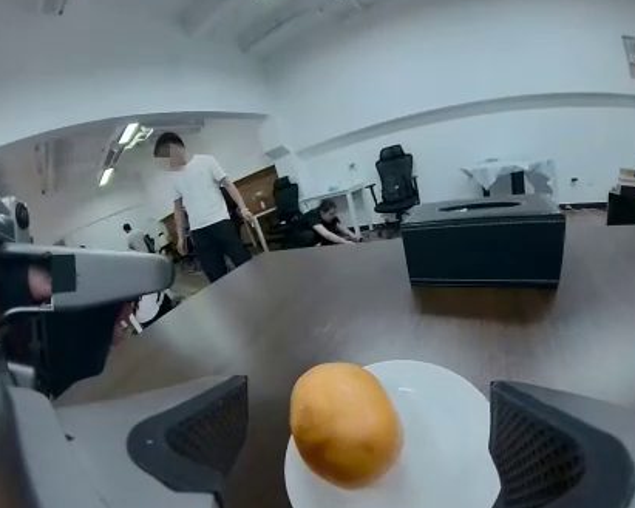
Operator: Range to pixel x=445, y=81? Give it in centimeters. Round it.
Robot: Pixel x=445, y=81 sits about 240 centimeters away.
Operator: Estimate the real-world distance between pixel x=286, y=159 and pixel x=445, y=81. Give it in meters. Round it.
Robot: The distance is about 2.80 meters.
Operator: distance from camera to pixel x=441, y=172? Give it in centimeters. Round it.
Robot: About 295 centimeters from the camera.
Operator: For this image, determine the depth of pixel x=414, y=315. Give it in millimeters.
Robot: Pixel x=414, y=315 sits about 274 millimeters away.
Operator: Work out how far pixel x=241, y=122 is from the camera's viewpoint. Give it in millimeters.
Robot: It's about 4464 millimeters away.
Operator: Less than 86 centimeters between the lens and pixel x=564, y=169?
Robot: Nope
